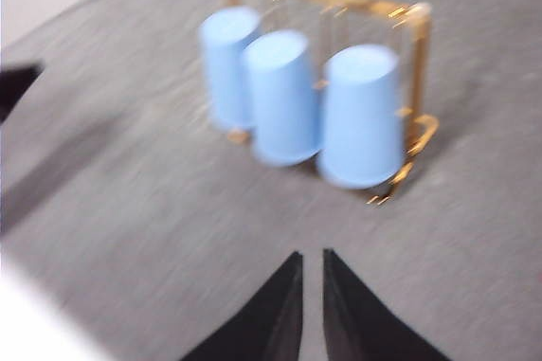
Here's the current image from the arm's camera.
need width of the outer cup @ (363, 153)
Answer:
6.5 centimetres.
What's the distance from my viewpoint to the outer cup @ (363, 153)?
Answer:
37.3 centimetres.
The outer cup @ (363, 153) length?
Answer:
12.7 centimetres.
